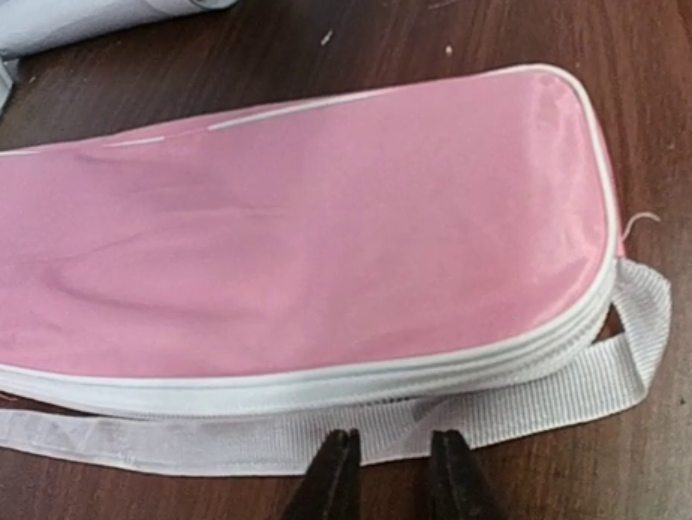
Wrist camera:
### Is the gripper going to be short of the pink cloth at (427, 218) even after moving 2 cm in the direction it points? Reply YES or NO.
YES

### Is the white strap at (607, 379) still farther away than 3 cm along the line the tool tip is pointing? Reply YES or NO.
NO

### Where's the white strap at (607, 379) relative to the claw, left or right?
right

### what's the side-to-side gap from the fingers to the pink cloth at (427, 218)
Give it in centimeters.
right by 0.9 cm

